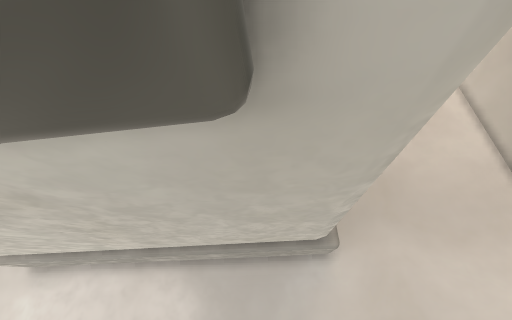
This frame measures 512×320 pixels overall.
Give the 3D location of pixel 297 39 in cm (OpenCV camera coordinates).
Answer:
(1.8, -5.4, 10.0)

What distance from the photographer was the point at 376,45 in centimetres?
10.4

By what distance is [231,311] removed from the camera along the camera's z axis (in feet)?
2.55

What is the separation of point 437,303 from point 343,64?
0.95 meters

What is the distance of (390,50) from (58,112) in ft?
0.43

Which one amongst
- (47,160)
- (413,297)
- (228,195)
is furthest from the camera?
(413,297)

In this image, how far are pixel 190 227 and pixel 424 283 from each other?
0.80m

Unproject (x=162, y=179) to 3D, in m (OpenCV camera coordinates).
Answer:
(-0.096, 0.020, 0.230)

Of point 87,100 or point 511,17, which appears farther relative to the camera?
point 511,17

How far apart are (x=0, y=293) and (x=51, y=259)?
41.7cm

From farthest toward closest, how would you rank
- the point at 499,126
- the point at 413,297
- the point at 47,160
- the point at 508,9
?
the point at 499,126, the point at 413,297, the point at 47,160, the point at 508,9

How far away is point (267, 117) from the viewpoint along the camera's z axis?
0.15 m

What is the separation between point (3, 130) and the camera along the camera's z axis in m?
0.07

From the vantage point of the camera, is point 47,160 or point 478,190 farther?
point 478,190

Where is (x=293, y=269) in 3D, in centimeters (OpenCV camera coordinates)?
(13.6, 39.6, 81.2)

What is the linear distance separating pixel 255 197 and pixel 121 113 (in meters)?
0.24

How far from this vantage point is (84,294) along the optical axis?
0.86 m

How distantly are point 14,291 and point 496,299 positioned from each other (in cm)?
173.8

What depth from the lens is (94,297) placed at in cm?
85.4

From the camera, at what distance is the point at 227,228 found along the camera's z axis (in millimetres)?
457

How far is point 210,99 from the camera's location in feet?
0.20

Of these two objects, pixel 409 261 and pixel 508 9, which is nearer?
pixel 508 9

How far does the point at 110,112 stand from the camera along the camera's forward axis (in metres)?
0.06
